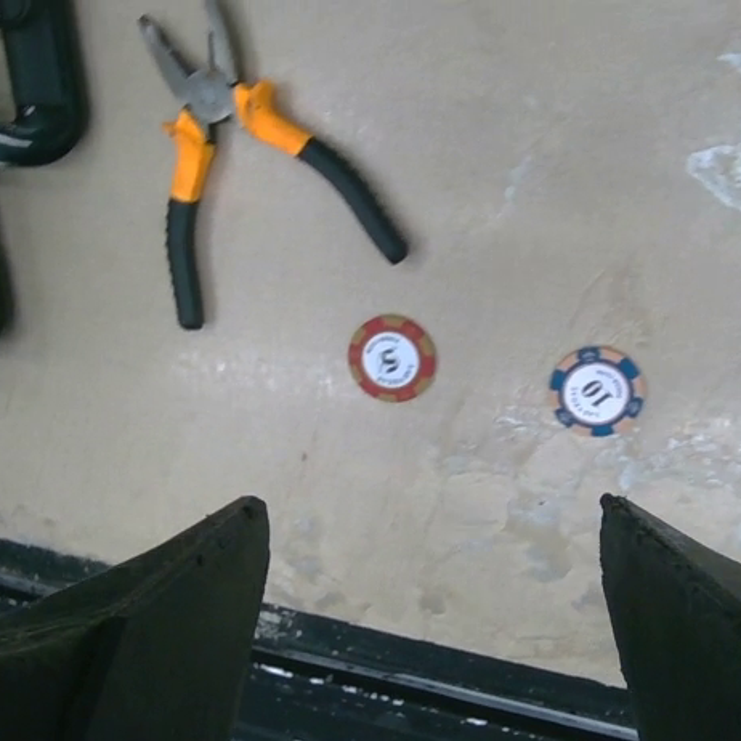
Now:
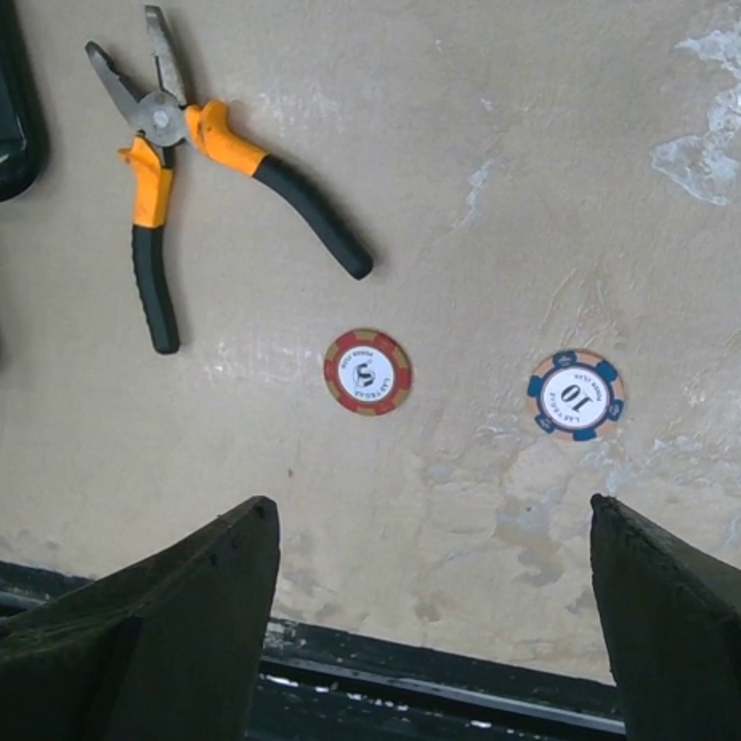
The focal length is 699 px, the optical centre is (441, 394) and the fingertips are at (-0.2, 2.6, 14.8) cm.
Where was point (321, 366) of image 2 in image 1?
[346, 350]
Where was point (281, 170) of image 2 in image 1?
[325, 153]
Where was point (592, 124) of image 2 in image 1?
[632, 128]
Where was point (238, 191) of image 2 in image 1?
[278, 171]
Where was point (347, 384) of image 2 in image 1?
[370, 369]
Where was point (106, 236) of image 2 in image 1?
[139, 209]
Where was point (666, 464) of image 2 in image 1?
[679, 463]
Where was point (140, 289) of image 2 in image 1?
[170, 263]
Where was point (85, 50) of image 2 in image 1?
[138, 23]
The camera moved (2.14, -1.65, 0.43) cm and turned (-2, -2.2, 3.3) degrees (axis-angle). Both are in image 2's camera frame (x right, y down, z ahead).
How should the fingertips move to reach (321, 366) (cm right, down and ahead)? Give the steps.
In image 1: (346, 350)
Lens distortion: small
With the camera's turn undone = (346, 350) rotated by (2, 2.2, -3.3) degrees = (370, 330)
Parallax in x = 370 - 321 = 49 px
Pixels from centre = 370 - 441 = -71 px
Depth = (focal length * move right - pixels from centre * move ahead) / parallax = (699 * 2.14 - (-71) * 0.43) / 49 = (1495.86 - (-30.53)) / 49 = 1526.39 / 49 = 31.2 cm
Right of the camera = (x - centre x) * depth / focal length = (321 - 441) * 31.2 / 699 = -5.4 cm
Down from the camera = (y - centre y) * depth / focal length = (366 - 394) * 31.2 / 699 = -1.2 cm
From the fingertips = (right, down, depth) - fingertips = (-5.4, -1.2, 31.2) - (-0.2, 2.6, 14.8) = (-5.2, -3.8, 16.4) cm
If I closed now, would that point be between the fingertips? no
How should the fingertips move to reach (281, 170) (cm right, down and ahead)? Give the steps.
In image 1: (325, 153)
Lens distortion: small
With the camera's turn undone = (325, 153) rotated by (2, 2.2, -3.3) degrees = (337, 133)
Parallax in x = 337 - 281 = 56 px
Pixels from centre = 337 - 441 = -104 px
Depth = (focal length * move right - pixels from centre * move ahead) / parallax = (699 * 2.14 - (-104) * 0.43) / 56 = (1495.86 - (-44.72)) / 56 = 1540.58 / 56 = 27.5 cm
Right of the camera = (x - centre x) * depth / focal length = (281 - 441) * 27.5 / 699 = -6.3 cm
Down from the camera = (y - centre y) * depth / focal length = (170 - 394) * 27.5 / 699 = -8.8 cm
From the fingertips = (right, down, depth) - fingertips = (-6.3, -8.8, 27.5) - (-0.2, 2.6, 14.8) = (-6.1, -11.4, 12.7) cm
If I closed now, would that point be between the fingertips? no
